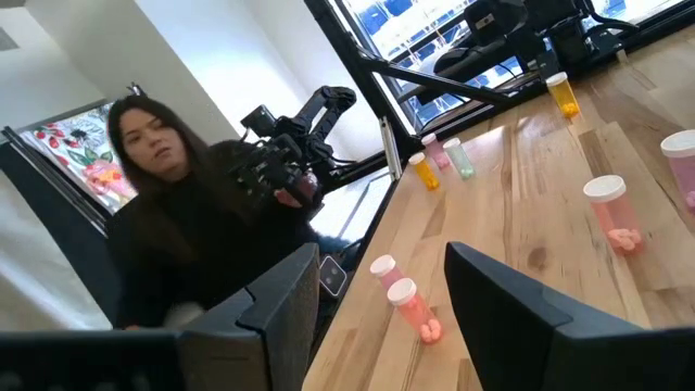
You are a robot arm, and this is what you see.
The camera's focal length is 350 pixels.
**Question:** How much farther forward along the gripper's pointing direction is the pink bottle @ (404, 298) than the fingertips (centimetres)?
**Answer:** 16.0 centimeters

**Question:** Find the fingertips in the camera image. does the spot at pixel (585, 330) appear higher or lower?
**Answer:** lower

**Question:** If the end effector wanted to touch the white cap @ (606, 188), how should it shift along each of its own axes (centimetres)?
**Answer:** 17.9 centimeters right; 3.2 centimeters down; 15.4 centimeters forward

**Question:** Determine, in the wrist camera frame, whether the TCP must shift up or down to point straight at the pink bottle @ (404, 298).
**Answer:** down

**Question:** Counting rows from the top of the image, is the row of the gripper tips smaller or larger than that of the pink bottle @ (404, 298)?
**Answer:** smaller

